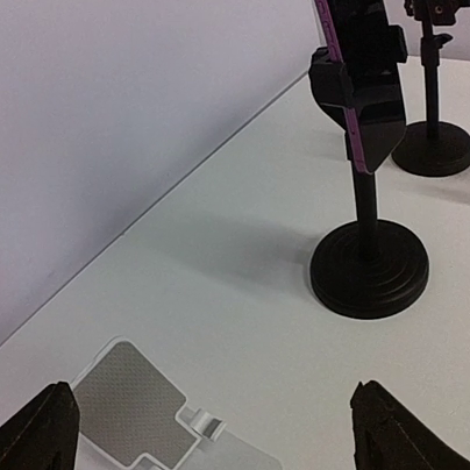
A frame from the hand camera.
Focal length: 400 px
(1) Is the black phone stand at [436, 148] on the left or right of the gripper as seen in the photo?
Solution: right
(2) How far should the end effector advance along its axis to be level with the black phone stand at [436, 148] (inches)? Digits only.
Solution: 14.0
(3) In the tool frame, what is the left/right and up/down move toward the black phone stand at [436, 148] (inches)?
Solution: 10.8 right, 1.3 down
